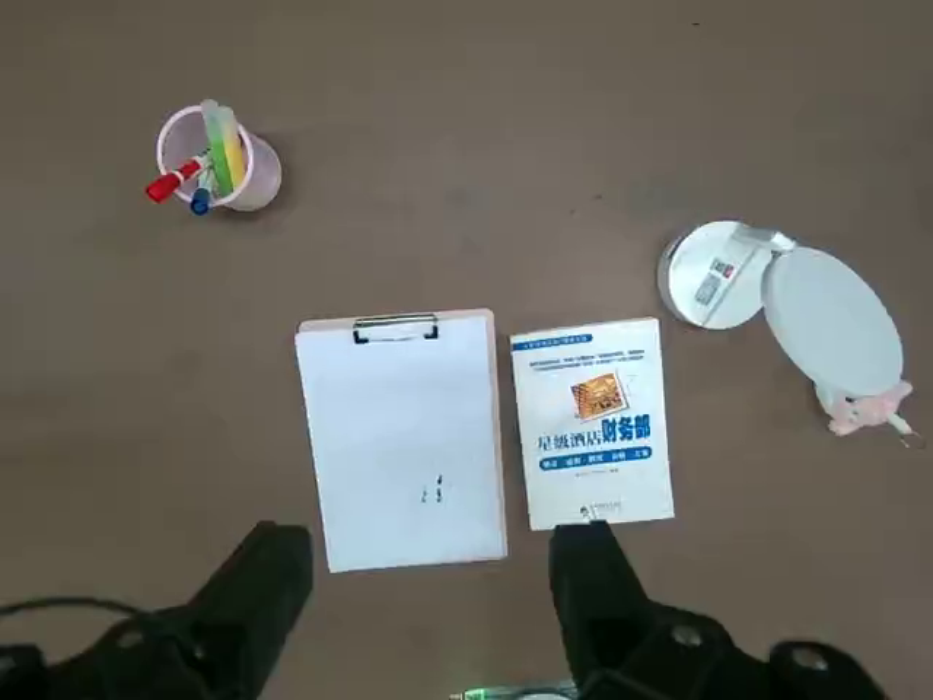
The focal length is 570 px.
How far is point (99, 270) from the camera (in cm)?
63.0
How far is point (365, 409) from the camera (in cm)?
65.4
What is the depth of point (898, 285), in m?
0.646
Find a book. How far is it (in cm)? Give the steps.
Position in the image: (594, 423)
Edge pixels: (520, 431), (665, 417)
Size in pixels = sqrt((665 - 520)^2 + (431 - 417)^2) = 146 px
Physical size: about 16.9 cm
Distance from the camera = focal length * physical size / size in pixels = 570 * 16.9 / 146 = 66.0 cm
